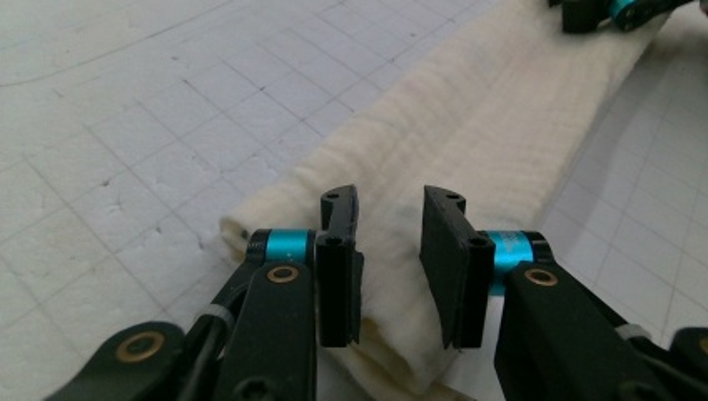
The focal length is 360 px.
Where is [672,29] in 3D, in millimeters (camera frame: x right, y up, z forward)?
(217, 117, 246)

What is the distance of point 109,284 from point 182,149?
5.1cm

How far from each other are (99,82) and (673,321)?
22.7 centimetres

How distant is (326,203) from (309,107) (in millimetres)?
73

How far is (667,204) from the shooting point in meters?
0.15

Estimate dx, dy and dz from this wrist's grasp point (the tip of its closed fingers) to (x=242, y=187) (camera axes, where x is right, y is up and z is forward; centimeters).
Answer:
(-4.8, 1.2, 1.1)

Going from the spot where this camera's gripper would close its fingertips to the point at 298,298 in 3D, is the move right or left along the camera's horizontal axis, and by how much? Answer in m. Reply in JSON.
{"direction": "left", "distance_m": 0.020}

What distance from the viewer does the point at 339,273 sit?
7.3 cm

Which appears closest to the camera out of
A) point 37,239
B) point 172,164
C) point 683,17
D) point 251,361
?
point 251,361

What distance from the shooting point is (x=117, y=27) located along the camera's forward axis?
159 millimetres

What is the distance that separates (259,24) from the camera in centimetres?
17.7

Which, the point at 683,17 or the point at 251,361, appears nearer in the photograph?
the point at 251,361

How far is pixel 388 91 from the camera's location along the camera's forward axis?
0.515 ft

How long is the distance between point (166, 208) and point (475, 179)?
0.10 metres

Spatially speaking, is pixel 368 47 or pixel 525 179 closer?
pixel 525 179

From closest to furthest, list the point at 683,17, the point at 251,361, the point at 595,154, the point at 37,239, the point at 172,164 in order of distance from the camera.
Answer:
the point at 251,361, the point at 37,239, the point at 172,164, the point at 595,154, the point at 683,17

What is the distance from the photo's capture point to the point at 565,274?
72 millimetres

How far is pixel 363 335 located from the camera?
0.290 ft

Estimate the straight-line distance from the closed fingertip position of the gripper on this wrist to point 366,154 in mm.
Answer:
25

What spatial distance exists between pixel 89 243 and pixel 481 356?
11.4cm

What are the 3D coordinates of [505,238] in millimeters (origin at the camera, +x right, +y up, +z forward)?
(34, -8, 82)

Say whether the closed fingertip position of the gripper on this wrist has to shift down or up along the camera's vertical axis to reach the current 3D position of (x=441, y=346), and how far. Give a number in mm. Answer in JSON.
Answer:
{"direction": "down", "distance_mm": 28}

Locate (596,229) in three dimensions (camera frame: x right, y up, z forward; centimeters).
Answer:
(9.4, -1.1, 13.9)

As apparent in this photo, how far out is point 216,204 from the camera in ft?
0.39

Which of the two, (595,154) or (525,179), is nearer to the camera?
(525,179)

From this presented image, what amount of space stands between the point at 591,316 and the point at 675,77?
0.759 ft

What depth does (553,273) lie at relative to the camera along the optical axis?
72 millimetres
